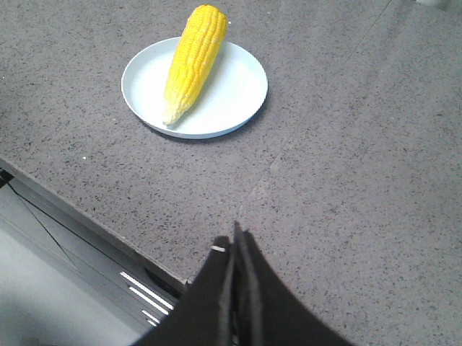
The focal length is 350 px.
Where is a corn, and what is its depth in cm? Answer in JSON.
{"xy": [204, 32], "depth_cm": 44.8}
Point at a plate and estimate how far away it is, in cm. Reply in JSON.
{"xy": [234, 89], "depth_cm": 47.1}
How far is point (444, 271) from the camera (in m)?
0.341
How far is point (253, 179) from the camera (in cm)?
39.1
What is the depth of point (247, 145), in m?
0.419
